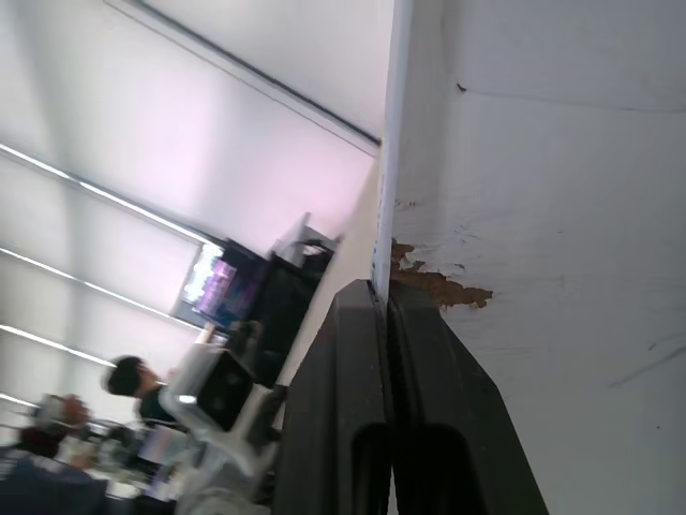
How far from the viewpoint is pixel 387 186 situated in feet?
0.30

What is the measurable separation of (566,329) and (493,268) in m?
0.03

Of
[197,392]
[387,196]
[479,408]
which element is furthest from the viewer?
[197,392]

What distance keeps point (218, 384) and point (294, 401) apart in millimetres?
211

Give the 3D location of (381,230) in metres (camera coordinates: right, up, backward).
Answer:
(0.009, 0.006, -0.089)

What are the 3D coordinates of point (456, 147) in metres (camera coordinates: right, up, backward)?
(0.032, 0.029, -0.113)

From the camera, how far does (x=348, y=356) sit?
0.217 ft

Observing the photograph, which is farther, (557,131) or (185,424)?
(185,424)

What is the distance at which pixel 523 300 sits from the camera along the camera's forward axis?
112 mm

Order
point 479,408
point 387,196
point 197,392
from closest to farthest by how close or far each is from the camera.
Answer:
1. point 479,408
2. point 387,196
3. point 197,392

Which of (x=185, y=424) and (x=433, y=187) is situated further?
(x=185, y=424)

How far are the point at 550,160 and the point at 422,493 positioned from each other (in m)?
0.09

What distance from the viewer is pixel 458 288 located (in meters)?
0.11

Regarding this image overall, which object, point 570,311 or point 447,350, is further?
point 570,311

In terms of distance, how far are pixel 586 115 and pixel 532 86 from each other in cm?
1.7

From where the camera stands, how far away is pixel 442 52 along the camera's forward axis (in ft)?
0.38

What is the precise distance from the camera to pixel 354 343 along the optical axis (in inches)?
2.71

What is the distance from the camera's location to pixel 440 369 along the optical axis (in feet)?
0.21

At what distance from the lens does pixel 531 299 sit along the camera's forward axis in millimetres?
112

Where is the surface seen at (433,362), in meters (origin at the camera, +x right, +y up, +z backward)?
(0.015, -0.016, -0.065)

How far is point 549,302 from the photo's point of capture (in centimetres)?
11.2

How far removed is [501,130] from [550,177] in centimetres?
1.8

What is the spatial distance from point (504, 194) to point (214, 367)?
0.20 m
